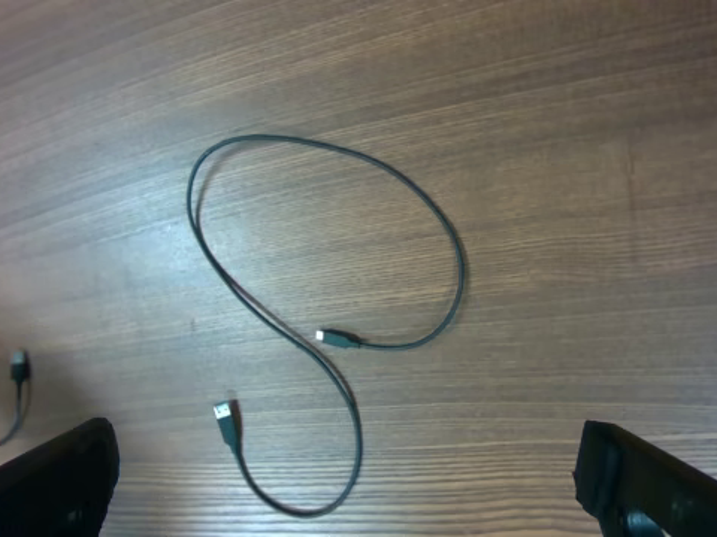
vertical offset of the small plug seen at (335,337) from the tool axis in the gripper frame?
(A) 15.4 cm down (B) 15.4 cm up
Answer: A
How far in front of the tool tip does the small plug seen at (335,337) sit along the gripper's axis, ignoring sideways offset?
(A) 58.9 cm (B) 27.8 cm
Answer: B
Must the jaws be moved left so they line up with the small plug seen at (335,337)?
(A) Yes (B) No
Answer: A
